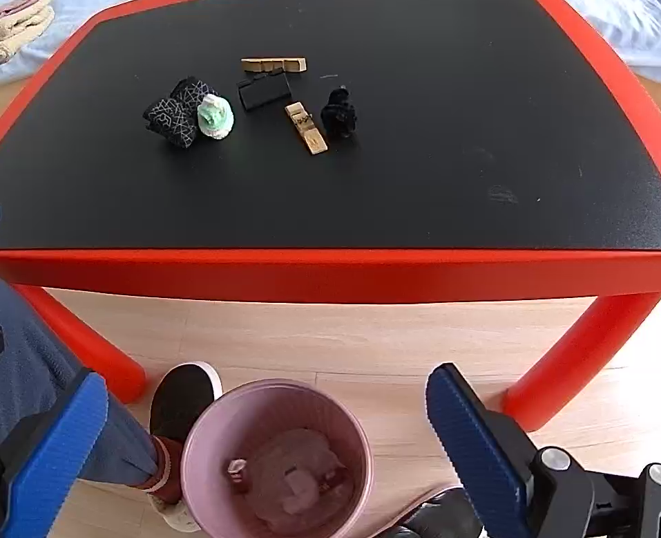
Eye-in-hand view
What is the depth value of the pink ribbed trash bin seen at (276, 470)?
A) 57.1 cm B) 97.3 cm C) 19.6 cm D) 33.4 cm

A) 57.1 cm

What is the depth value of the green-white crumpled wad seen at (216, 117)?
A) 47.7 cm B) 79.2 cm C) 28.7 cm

C) 28.7 cm

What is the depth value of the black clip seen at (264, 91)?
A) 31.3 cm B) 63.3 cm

A) 31.3 cm

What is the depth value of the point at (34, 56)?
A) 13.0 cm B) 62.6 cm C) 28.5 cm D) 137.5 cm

B) 62.6 cm

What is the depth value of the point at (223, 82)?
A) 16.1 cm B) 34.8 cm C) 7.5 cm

B) 34.8 cm

